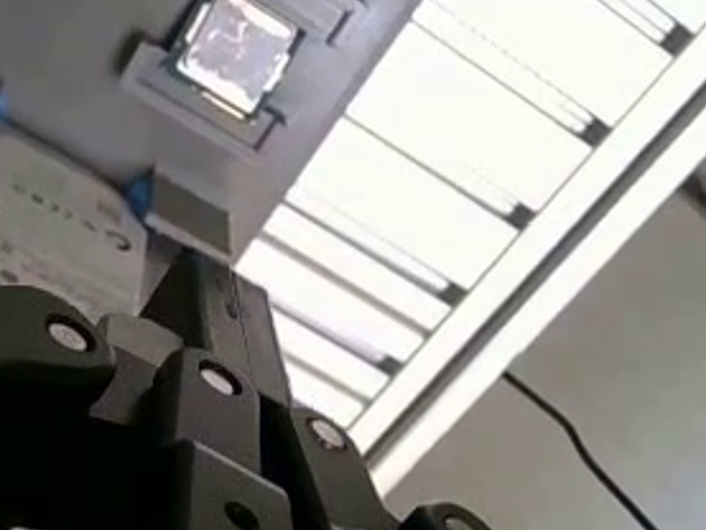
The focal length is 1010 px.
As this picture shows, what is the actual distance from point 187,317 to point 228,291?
0.037ft

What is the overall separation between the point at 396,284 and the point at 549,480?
3.863 ft

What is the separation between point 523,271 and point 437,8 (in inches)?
4.38

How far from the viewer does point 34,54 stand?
334 millimetres

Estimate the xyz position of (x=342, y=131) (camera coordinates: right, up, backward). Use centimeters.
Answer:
(-0.5, 4.7, -37.0)

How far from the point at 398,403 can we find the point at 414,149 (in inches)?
4.44

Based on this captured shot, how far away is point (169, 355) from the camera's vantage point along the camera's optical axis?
12.1cm

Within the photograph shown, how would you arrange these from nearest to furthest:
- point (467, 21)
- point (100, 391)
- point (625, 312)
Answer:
point (100, 391) → point (467, 21) → point (625, 312)

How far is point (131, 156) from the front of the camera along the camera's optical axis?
35.5 cm

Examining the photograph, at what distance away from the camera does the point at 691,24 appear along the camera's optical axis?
14.74 inches

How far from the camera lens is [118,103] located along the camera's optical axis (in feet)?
1.136

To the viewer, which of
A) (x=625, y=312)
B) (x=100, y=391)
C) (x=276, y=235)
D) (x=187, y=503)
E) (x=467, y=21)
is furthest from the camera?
(x=625, y=312)

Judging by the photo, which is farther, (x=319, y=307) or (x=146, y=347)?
(x=319, y=307)

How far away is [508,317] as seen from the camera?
0.417m

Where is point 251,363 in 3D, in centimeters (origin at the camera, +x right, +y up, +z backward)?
(-1.4, -1.3, -13.3)

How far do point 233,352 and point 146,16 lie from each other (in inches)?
9.04

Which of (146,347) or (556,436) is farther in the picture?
(556,436)

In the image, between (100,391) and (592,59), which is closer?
(100,391)

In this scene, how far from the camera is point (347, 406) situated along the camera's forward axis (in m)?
0.429

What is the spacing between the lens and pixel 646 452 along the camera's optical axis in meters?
1.515

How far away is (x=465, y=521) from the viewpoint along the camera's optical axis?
0.400 feet

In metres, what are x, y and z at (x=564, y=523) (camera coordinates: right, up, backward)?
(0.309, -0.387, -1.551)

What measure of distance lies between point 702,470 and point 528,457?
0.259 m
